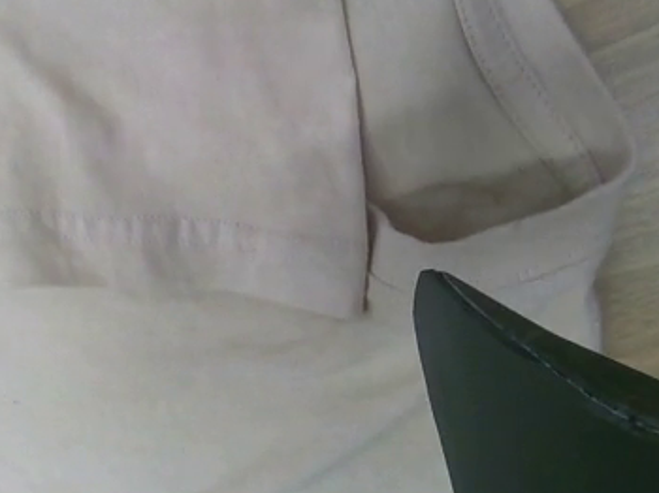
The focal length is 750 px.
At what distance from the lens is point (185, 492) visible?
28.2 centimetres

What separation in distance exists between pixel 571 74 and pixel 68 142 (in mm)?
157

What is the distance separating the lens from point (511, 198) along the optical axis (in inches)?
8.53

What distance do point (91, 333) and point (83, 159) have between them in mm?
67

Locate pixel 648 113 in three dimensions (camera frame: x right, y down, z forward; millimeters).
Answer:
(81, -35, 201)

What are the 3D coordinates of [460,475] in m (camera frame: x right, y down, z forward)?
(0.021, 0.038, 0.130)

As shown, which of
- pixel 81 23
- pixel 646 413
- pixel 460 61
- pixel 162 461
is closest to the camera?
pixel 646 413

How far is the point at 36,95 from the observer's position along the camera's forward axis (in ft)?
0.787

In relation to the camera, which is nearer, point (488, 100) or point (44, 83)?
point (488, 100)

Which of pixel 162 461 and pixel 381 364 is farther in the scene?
pixel 162 461

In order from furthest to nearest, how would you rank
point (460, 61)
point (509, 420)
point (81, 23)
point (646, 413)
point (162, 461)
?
1. point (162, 461)
2. point (81, 23)
3. point (460, 61)
4. point (509, 420)
5. point (646, 413)

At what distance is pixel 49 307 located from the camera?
268 millimetres

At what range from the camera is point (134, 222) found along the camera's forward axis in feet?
0.812

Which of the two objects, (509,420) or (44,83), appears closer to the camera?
(509,420)

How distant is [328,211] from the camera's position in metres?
0.230

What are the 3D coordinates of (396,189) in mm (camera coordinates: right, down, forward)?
(19, -17, 223)

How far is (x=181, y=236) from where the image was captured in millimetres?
245

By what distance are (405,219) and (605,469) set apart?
0.147m

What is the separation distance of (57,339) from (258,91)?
12.6cm

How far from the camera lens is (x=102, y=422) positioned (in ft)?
0.921

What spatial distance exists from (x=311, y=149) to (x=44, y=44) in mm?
96

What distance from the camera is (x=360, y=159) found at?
8.75 inches

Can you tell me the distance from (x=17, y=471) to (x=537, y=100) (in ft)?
0.810
